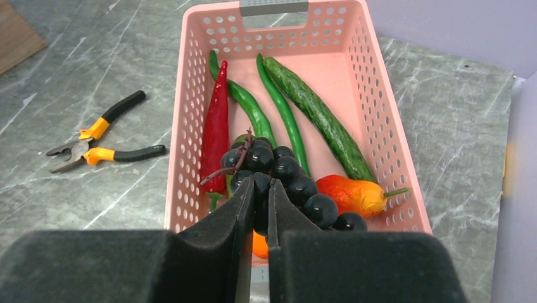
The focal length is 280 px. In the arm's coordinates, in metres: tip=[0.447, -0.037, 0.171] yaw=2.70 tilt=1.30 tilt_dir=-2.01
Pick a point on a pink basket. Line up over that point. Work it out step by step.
Pink basket: at (373, 95)
Spot straight below the gripper: (272, 229)
Offset right in the picture ≈ 0.110 m
Offset up in the picture ≈ 0.130 m
Picture right, in the arm's axes = (cos(yaw), sin(yaw)) = (cos(2.70), sin(2.70)) = (-0.904, 0.427)
Picture up, in the arm's axes = (-sin(yaw), cos(yaw)) = (-0.427, -0.904)
Move = offset right · picture right + offset up · picture up = 0.110 · (-0.904, 0.427) + 0.130 · (-0.427, -0.904) = (-0.155, -0.071) m
Target = tip + move = (0.447, -0.037) + (-0.155, -0.071) = (0.292, -0.108) m
Distance to move = √((-0.155)² + (-0.071)²) = 0.170 m
Lined up before moving (within 0.02 m)? 0.170 ≥ 0.02, so no
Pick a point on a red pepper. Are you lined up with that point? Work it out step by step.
Red pepper: at (216, 126)
Spot straight below the gripper: (272, 229)
Offset right in the picture ≈ -0.063 m
Offset up in the picture ≈ 0.110 m
Picture right, in the arm's axes = (cos(yaw), sin(yaw)) = (cos(2.70), sin(2.70)) = (-0.904, 0.427)
Picture up, in the arm's axes = (-sin(yaw), cos(yaw)) = (-0.427, -0.904)
Move = offset right · picture right + offset up · picture up = -0.063 · (-0.904, 0.427) + 0.110 · (-0.427, -0.904) = (0.010, -0.126) m
Target = tip + move = (0.447, -0.037) + (0.010, -0.126) = (0.457, -0.163) m
Distance to move = √(0.010² + (-0.126)²) = 0.126 m
Lined up (within 0.02 m)? 0.126 ≥ 0.02, so no
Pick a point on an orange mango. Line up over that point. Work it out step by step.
Orange mango: at (351, 195)
Spot straight below the gripper: (272, 229)
Offset right in the picture ≈ 0.071 m
Offset up in the picture ≈ 0.018 m
Picture right, in the arm's axes = (cos(yaw), sin(yaw)) = (cos(2.70), sin(2.70)) = (-0.904, 0.427)
Picture up, in the arm's axes = (-sin(yaw), cos(yaw)) = (-0.427, -0.904)
Move = offset right · picture right + offset up · picture up = 0.071 · (-0.904, 0.427) + 0.018 · (-0.427, -0.904) = (-0.072, 0.014) m
Target = tip + move = (0.447, -0.037) + (-0.072, 0.014) = (0.375, -0.023) m
Distance to move = √((-0.072)² + 0.014²) = 0.073 m
Lined up before moving (within 0.02 m)? 0.073 ≥ 0.02, so no
